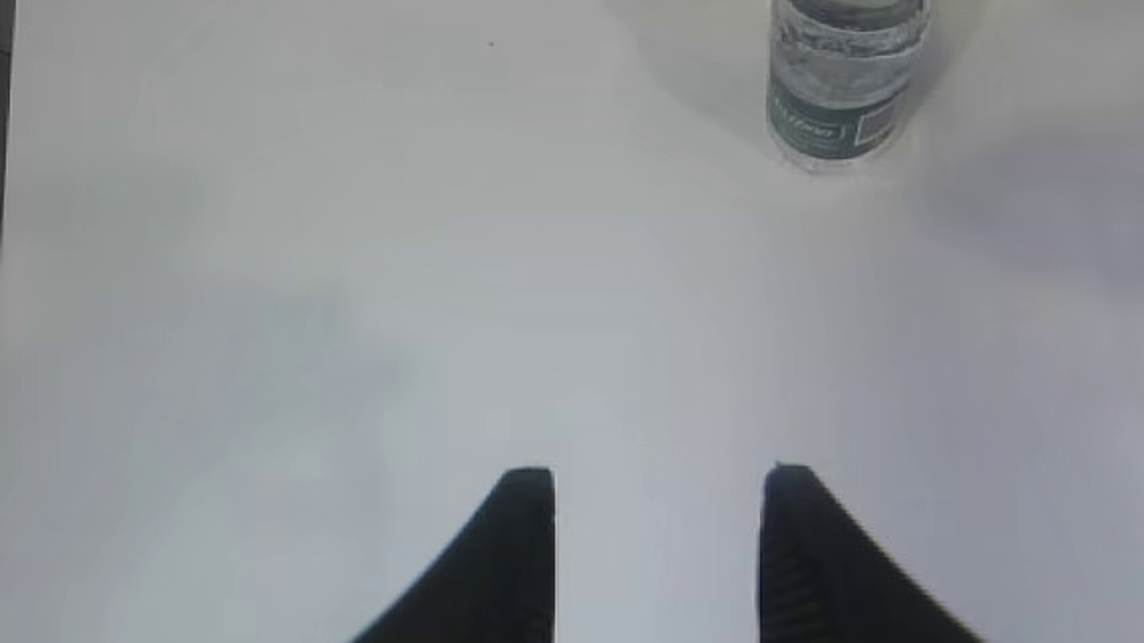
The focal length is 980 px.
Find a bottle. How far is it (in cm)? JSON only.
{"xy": [850, 2], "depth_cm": 33.0}
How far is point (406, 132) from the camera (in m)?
0.493
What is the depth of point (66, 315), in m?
0.491
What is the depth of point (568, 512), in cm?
43.4
